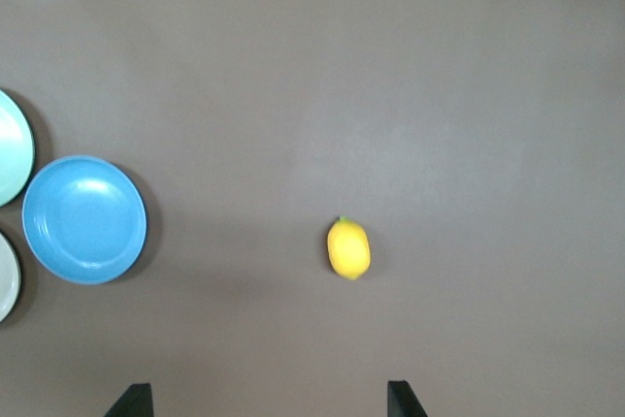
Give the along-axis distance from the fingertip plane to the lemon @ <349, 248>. approx. 393 mm
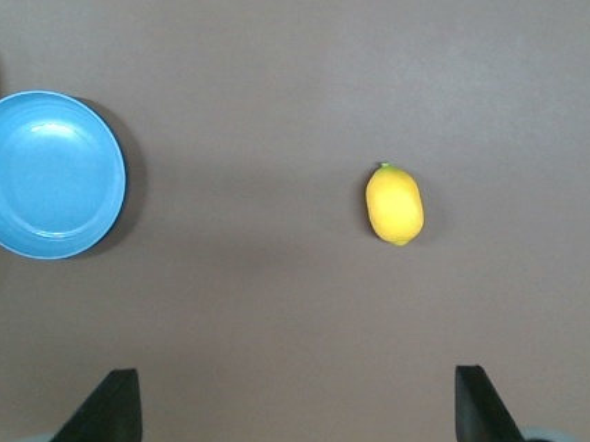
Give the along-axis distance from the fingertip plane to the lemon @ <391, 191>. approx. 401 mm
